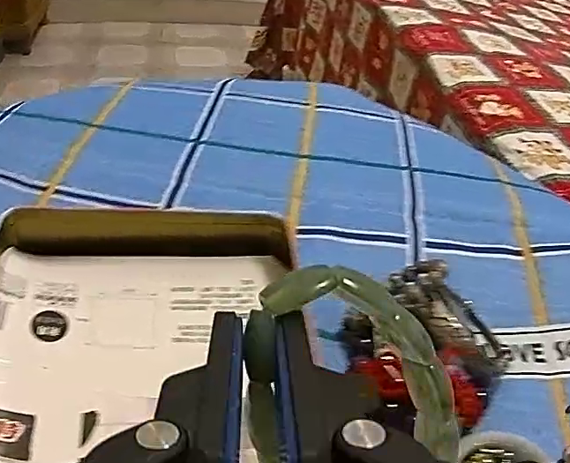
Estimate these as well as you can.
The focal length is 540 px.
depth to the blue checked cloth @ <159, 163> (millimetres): 365
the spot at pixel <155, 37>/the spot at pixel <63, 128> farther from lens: spot at pixel <155, 37>
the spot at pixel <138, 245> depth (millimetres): 280
